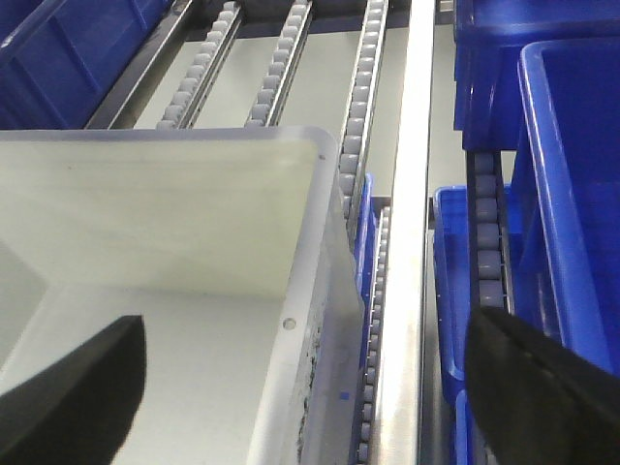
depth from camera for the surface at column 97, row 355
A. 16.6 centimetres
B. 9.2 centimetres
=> B
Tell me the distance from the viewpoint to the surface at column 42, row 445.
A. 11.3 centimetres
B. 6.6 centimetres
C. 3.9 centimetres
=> B
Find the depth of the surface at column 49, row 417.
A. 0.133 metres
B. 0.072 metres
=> B
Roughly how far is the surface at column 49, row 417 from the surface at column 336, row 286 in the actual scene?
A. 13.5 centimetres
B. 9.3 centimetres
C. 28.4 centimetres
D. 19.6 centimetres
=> C
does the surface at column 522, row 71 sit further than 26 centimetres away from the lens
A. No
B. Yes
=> B
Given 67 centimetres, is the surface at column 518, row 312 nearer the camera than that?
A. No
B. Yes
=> B
